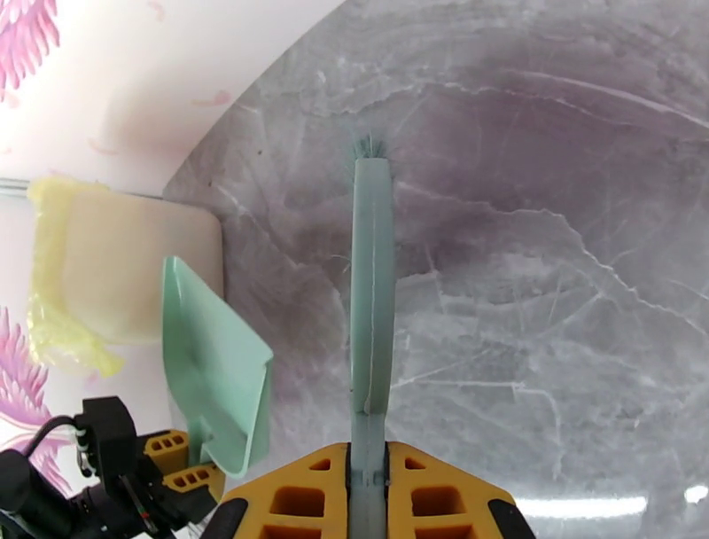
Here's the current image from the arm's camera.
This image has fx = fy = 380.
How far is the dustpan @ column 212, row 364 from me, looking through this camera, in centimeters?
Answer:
27.6
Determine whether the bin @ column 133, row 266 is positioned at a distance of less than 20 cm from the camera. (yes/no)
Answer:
No.
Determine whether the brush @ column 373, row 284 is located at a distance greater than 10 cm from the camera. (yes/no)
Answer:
No.
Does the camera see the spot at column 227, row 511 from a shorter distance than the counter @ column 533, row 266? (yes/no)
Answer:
Yes.
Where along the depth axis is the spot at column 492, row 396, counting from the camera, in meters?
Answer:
0.217
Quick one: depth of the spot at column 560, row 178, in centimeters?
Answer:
19.5
